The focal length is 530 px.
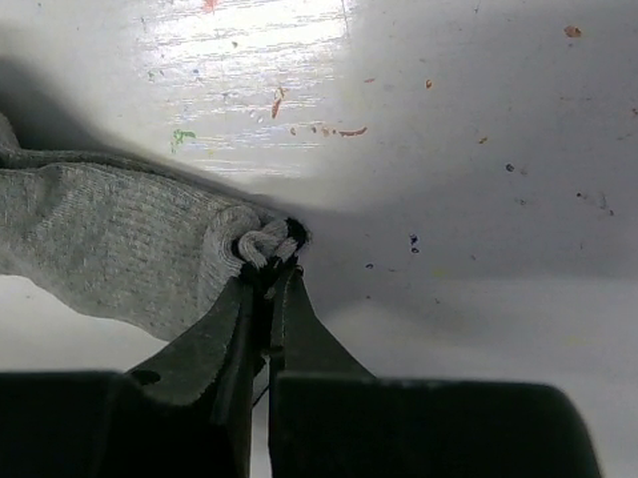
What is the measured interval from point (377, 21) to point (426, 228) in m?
0.055

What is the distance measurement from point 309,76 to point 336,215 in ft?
0.132

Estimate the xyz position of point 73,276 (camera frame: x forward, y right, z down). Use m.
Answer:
(0.172, -0.083, 0.013)

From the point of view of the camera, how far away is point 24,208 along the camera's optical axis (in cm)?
15.4

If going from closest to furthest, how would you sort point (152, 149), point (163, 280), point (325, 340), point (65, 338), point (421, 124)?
point (325, 340) < point (421, 124) < point (152, 149) < point (163, 280) < point (65, 338)

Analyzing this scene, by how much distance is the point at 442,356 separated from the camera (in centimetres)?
17.1

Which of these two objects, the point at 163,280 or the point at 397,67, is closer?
the point at 397,67

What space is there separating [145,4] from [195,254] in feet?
0.241

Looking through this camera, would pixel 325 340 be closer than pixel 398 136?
Yes

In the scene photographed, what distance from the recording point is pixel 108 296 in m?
0.177

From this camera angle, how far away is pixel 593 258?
13.1cm

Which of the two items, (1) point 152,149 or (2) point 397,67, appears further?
(1) point 152,149

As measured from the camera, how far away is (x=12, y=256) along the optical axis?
17.1 centimetres

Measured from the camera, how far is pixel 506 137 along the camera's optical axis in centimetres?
11.6

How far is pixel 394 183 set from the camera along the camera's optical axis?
13.1cm

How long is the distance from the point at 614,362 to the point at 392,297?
0.210 feet

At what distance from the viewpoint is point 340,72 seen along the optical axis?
0.378 feet

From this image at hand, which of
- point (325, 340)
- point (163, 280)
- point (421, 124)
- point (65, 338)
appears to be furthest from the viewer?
point (65, 338)

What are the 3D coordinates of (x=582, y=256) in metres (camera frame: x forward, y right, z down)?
(0.131, 0.064, 0.004)

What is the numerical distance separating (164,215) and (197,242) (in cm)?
1.3

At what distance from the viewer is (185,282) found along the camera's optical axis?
0.550ft

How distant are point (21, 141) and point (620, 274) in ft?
0.566

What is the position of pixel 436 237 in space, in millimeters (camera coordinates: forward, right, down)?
(139, 31, 0)
